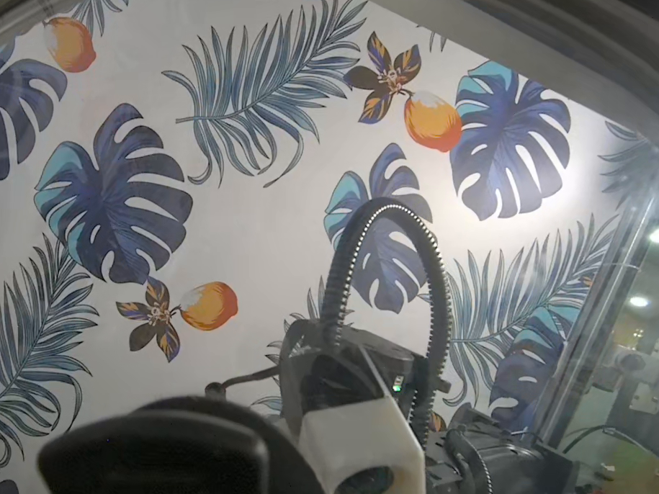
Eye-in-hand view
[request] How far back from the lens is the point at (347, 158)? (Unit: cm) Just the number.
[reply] 76.9
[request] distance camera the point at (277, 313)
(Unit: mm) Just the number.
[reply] 735
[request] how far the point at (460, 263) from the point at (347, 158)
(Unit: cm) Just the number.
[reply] 22.2
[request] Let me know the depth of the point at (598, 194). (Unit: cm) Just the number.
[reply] 85.7
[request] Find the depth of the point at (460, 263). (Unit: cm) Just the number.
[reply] 80.8
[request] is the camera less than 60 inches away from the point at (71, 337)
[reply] Yep
